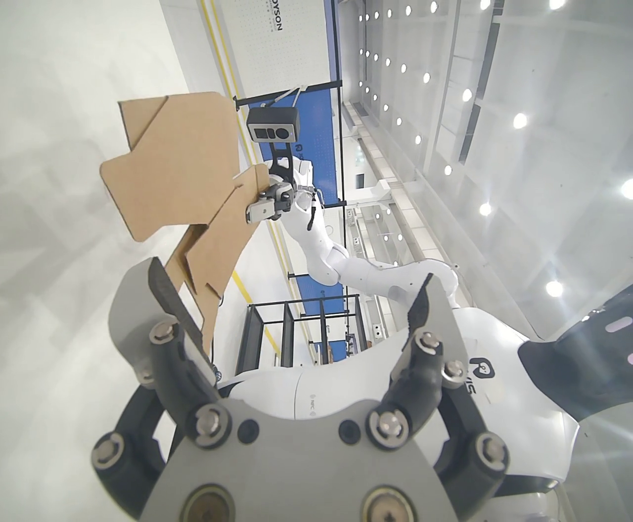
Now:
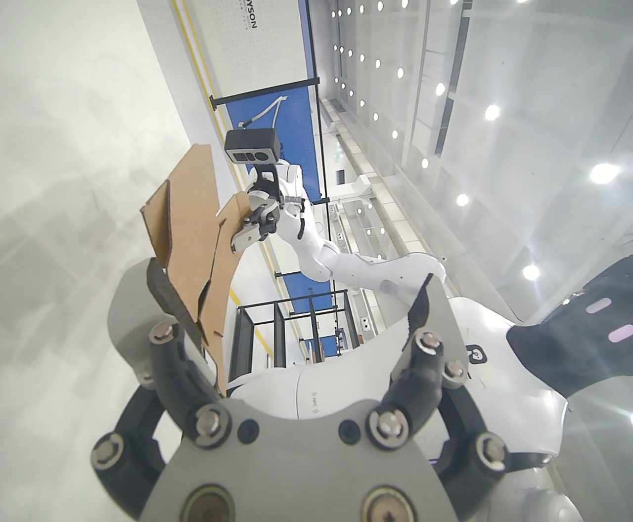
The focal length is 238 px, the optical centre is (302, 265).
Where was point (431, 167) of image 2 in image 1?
[454, 174]
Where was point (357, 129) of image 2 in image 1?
[379, 134]
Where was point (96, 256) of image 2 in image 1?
[103, 241]
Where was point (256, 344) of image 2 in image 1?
[265, 343]
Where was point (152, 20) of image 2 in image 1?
[181, 21]
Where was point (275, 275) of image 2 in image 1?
[288, 275]
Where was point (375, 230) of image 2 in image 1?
[393, 236]
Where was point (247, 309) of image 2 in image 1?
[258, 308]
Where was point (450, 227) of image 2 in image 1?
[471, 237]
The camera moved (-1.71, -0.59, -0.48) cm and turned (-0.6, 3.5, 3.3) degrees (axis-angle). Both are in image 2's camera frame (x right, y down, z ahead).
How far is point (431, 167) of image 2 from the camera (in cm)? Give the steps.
Match in image 1: (454, 174)
Lens distortion: small
With the camera's turn undone = (454, 174) rotated by (0.6, -3.5, -3.3) degrees = (430, 166)
Parallax in x = 430 − 431 = -1 px, too small to triangulate
Depth ≈ 479.1 cm
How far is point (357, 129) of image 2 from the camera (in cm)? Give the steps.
Match in image 1: (379, 134)
Lens distortion: small
With the camera's turn undone = (379, 134) rotated by (0.6, -3.5, -3.3) degrees = (356, 129)
Parallax in x = 356 − 357 = -1 px, too small to triangulate
Depth ≈ 685.1 cm
